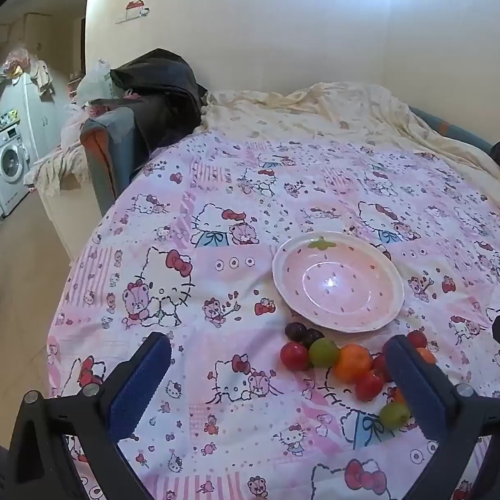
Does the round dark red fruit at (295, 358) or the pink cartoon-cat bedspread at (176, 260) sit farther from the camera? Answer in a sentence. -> From the camera's viewpoint, the farther of the round dark red fruit at (295, 358) and the pink cartoon-cat bedspread at (176, 260) is the pink cartoon-cat bedspread.
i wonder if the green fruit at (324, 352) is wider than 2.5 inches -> no
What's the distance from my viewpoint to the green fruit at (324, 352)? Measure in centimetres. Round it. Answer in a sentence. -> Along the camera's viewing axis, the green fruit at (324, 352) is 21 centimetres out.
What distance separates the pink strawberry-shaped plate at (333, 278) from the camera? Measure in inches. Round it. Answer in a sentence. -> The distance from the camera to the pink strawberry-shaped plate at (333, 278) is 13 inches.
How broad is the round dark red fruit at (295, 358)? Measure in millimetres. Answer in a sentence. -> To fit around the round dark red fruit at (295, 358), the fingers should spread 25 millimetres.
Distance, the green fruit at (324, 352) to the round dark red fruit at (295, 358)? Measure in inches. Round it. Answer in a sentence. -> The distance of the green fruit at (324, 352) from the round dark red fruit at (295, 358) is about 1 inch.
